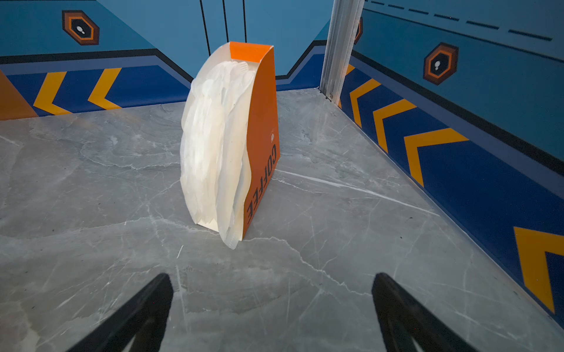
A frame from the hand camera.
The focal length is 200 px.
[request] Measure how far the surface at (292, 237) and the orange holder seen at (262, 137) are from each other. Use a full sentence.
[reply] Between the surface at (292, 237) and the orange holder seen at (262, 137), the distance is 0.099m.
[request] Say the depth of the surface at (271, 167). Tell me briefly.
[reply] The scene depth at the surface at (271, 167) is 0.245m.
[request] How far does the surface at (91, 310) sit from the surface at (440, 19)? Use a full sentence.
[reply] The distance of the surface at (440, 19) from the surface at (91, 310) is about 0.466m.
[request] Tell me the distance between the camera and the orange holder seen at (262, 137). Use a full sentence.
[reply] In this image, the depth of the orange holder seen at (262, 137) is roughly 0.196m.
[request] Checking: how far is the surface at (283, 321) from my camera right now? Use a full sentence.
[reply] The distance between the lens and the surface at (283, 321) is 0.152m.
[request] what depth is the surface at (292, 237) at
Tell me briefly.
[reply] The surface at (292, 237) sits 0.199m from the camera.
